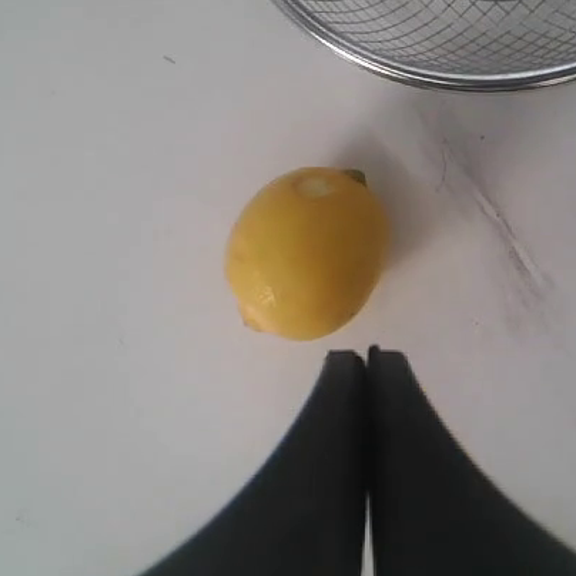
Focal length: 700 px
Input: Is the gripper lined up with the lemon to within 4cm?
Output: yes
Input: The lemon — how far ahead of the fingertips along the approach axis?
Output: 11.5cm
